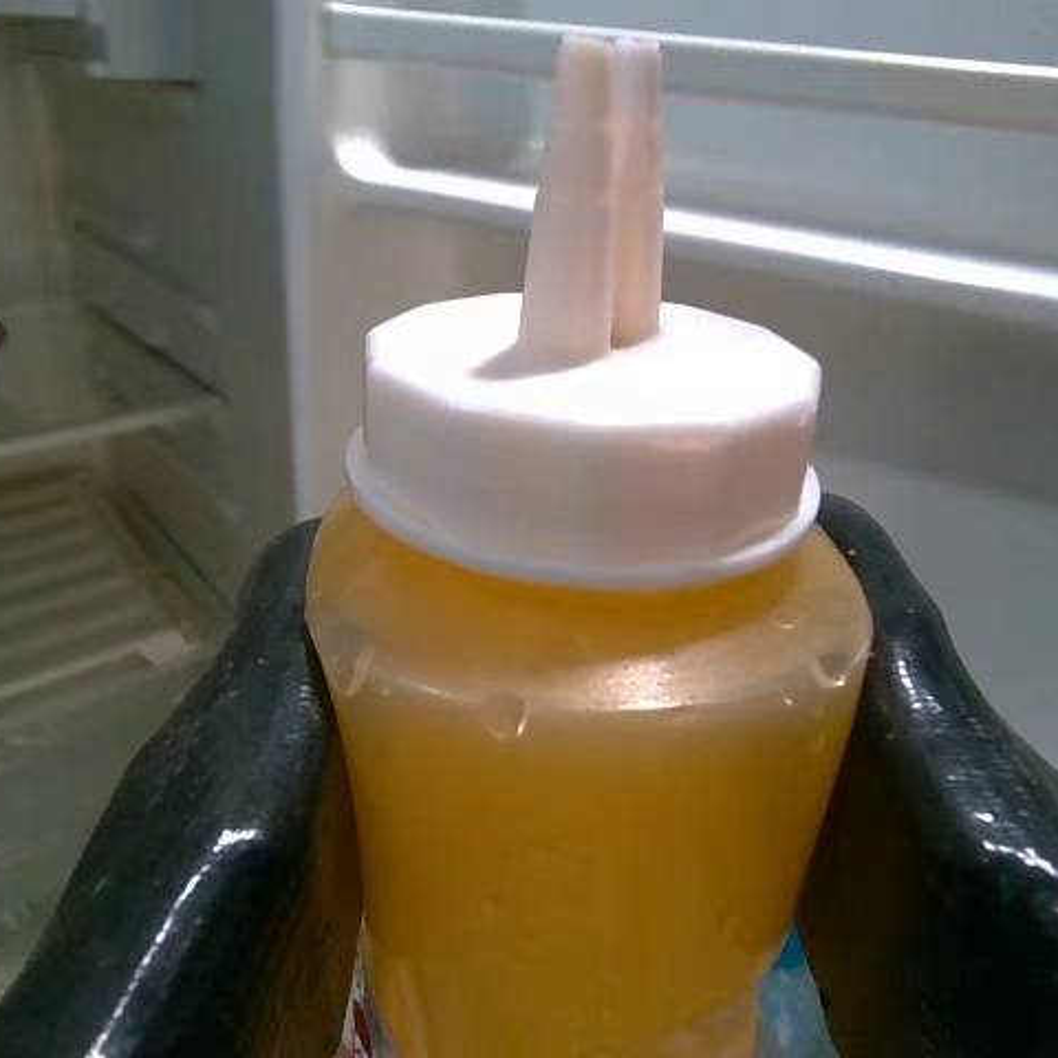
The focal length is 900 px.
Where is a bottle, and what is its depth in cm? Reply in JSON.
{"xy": [589, 622], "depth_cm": 5.9}
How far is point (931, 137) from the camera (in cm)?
21.7
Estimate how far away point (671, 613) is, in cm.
6.0
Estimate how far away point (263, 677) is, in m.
0.064
